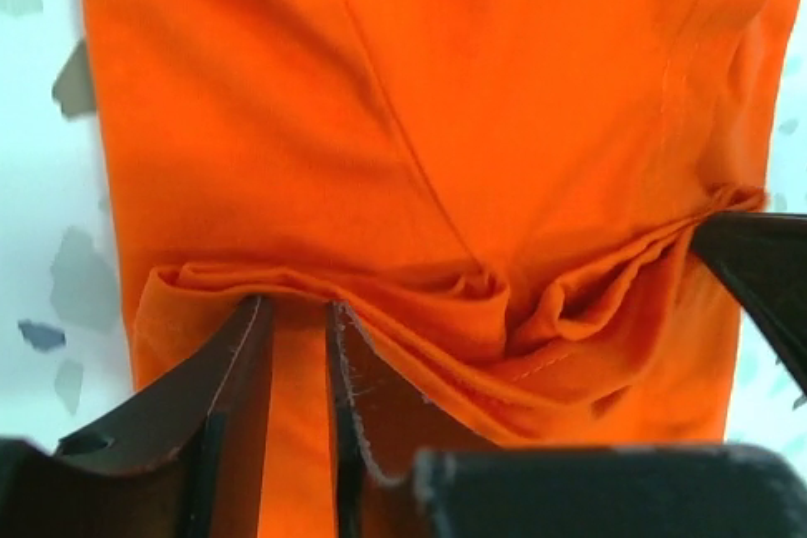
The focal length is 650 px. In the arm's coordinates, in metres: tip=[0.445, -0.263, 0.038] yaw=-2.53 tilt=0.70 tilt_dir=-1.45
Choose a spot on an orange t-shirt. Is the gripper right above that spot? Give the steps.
Orange t-shirt: at (439, 62)
Going straight down, the gripper lands at: (281, 294)
Offset right in the image ≈ 0.045 m
Offset up in the image ≈ 0.055 m
Image right, in the arm's axes = (cos(yaw), sin(yaw)) = (cos(-2.53), sin(-2.53)) = (-0.819, -0.574)
Image up, in the arm's axes = (-sin(yaw), cos(yaw)) = (0.574, -0.819)
Move = offset right * image right + offset up * image up = 0.045 * (-0.819, -0.574) + 0.055 * (0.574, -0.819) = (-0.005, -0.071) m
Target = tip + move = (0.445, -0.263) + (-0.005, -0.071) = (0.440, -0.334) m
Distance to move = sqrt((-0.005)^2 + (-0.071)^2) = 0.071 m
Lined up (within 0.02 m)? 0.071 >= 0.02, so no
